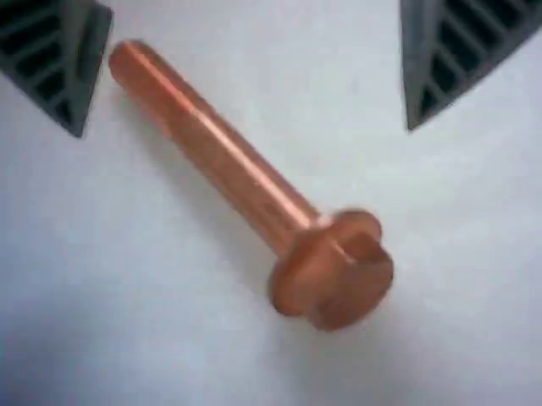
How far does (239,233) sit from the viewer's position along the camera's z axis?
0.535 feet

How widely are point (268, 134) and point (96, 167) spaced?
73 mm

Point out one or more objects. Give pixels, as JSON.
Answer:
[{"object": "copper bolt", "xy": [253, 194]}]

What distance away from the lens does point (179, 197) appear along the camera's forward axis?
159mm

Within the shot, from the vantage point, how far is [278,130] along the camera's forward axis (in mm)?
140

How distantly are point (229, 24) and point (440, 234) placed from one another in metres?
0.109

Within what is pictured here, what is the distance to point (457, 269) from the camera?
0.509 feet

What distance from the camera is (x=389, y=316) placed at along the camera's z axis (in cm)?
17.2

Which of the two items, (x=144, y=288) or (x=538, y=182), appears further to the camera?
(x=144, y=288)

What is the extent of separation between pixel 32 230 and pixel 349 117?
0.492 feet

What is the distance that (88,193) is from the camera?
16.5cm

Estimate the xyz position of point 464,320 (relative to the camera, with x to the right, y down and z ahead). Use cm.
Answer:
(8.7, 5.3, 16.6)

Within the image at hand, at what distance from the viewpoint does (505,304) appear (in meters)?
0.159

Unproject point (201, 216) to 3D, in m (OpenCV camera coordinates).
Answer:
(-0.026, 0.008, 0.162)

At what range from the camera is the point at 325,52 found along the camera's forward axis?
0.125 metres

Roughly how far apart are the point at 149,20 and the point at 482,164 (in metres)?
0.123

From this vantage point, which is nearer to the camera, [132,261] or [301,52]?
[301,52]
